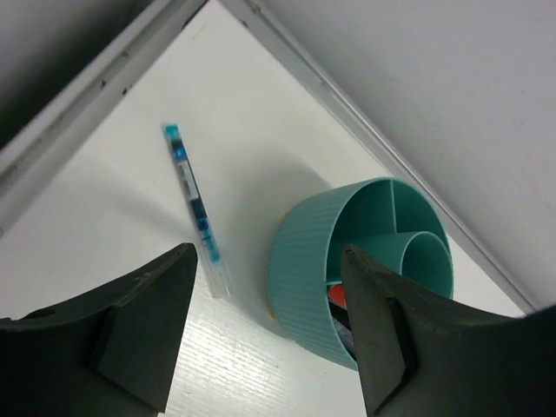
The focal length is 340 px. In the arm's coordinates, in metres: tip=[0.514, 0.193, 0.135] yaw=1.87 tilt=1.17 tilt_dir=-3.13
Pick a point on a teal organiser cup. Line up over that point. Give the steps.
Teal organiser cup: pixel (379, 215)
Spot straight below the gripper: (176, 264)
Error right in the picture ~ 0.132 m
Error up in the picture ~ 0.037 m
Picture right, in the arm's axes = (cos(yaw), sin(yaw)) = (cos(1.87), sin(1.87)) = (-0.295, 0.956)
Picture up, in the arm's axes = (-sin(yaw), cos(yaw)) = (-0.956, -0.295)
Move = error right * picture right + error up * picture up = 0.132 * (-0.295, 0.956) + 0.037 * (-0.956, -0.295) = (-0.074, 0.115) m
New position = tip + move = (0.514, 0.193) + (-0.074, 0.115) = (0.440, 0.308) m
Length of the move = sqrt((-0.074)**2 + 0.115**2) = 0.137 m
Lined up before moving (within 0.02 m)? 0.137 >= 0.02, so no
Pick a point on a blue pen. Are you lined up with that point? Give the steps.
Blue pen: pixel (215, 268)
Spot straight below the gripper: (176, 264)
Error right in the picture ~ 0.031 m
Error up in the picture ~ -0.003 m
Picture right, in the arm's axes = (cos(yaw), sin(yaw)) = (cos(1.87), sin(1.87)) = (-0.295, 0.956)
Picture up, in the arm's axes = (-sin(yaw), cos(yaw)) = (-0.956, -0.295)
Move = error right * picture right + error up * picture up = 0.031 * (-0.295, 0.956) + (-0.003) * (-0.956, -0.295) = (-0.006, 0.031) m
New position = tip + move = (0.514, 0.193) + (-0.006, 0.031) = (0.508, 0.224) m
Length of the move = sqrt((-0.006)**2 + 0.031**2) = 0.032 m
Lined up (within 0.02 m)? 0.032 >= 0.02, so no
